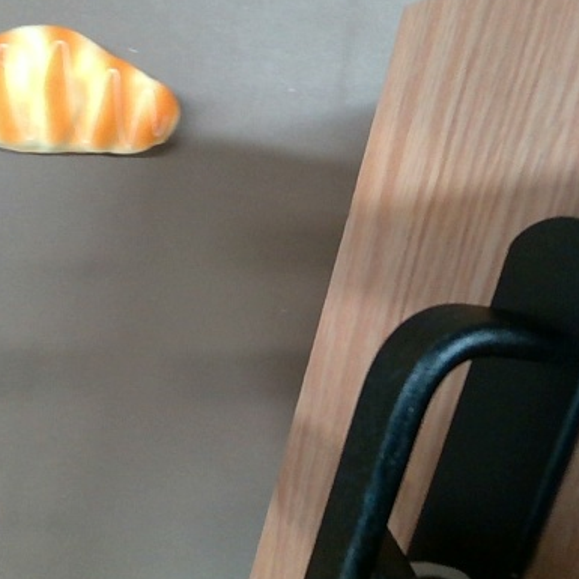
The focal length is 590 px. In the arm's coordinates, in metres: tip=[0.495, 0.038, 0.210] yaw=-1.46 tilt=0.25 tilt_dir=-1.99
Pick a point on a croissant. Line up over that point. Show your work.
Croissant: at (42, 89)
Spot straight below the gripper: (110, 283)
Gap right in the image ≈ -0.030 m
Gap up in the image ≈ 0.112 m
Image right, in the arm's axes = (cos(yaw), sin(yaw)) = (cos(-1.46), sin(-1.46)) = (0.111, -0.994)
Image up, in the arm's axes = (-sin(yaw), cos(yaw)) = (0.994, 0.111)
Move = gap right × image right + gap up × image up = -0.030 × (0.111, -0.994) + 0.112 × (0.994, 0.111) = (0.108, 0.042) m
Goal = tip + move = (0.495, 0.038) + (0.108, 0.042) = (0.603, 0.080) m
Length of the move = √(0.108² + 0.042²) = 0.116 m
Already lined up (within 0.02 m)? 0.116 ≥ 0.02, so no
